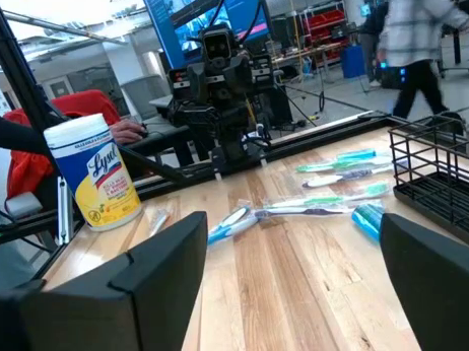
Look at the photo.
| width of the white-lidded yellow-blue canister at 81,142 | 10.9 centimetres |
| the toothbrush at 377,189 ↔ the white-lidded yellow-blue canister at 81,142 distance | 51.3 centimetres |
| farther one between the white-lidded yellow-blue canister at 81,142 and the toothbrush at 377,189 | The white-lidded yellow-blue canister |
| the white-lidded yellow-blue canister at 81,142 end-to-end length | 21.2 centimetres |
